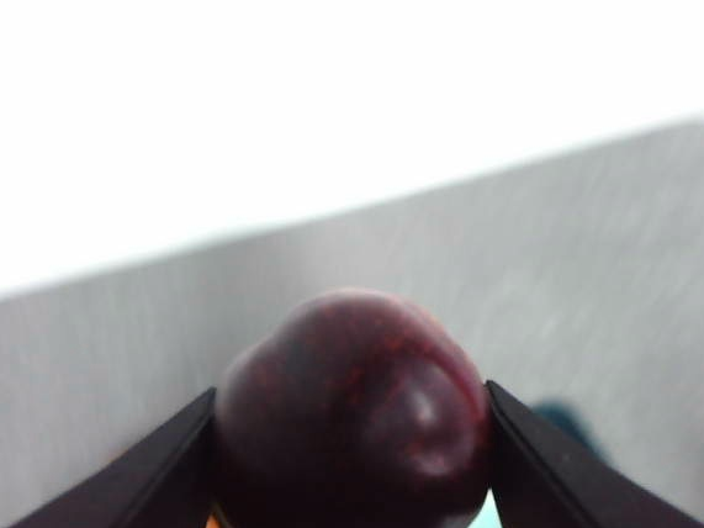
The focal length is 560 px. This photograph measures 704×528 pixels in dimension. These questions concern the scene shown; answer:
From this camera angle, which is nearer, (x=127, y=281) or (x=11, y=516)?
(x=11, y=516)

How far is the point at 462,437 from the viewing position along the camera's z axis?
9.7 cm

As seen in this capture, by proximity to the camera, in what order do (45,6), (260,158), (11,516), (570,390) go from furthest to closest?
(260,158), (570,390), (11,516), (45,6)

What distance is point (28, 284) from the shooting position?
676 millimetres

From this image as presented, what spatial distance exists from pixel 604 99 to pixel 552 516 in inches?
35.64

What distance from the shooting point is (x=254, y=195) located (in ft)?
2.350

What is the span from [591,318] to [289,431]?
0.679m

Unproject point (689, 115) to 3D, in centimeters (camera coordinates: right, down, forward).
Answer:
(58.4, -25.7, 97.1)

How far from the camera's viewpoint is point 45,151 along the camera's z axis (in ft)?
1.831

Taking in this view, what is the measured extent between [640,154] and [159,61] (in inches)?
29.00

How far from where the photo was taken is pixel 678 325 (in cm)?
69.9

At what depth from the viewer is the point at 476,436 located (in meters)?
0.099

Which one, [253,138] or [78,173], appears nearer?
[78,173]

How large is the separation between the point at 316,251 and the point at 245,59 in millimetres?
260

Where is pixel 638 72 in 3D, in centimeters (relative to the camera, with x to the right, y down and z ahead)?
(42.9, -28.8, 84.3)

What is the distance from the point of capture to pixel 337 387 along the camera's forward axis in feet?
0.316

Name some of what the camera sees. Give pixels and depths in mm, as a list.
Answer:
- plum (353,426): 93 mm
- grey table (593,304): 712 mm

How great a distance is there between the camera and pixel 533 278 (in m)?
0.732
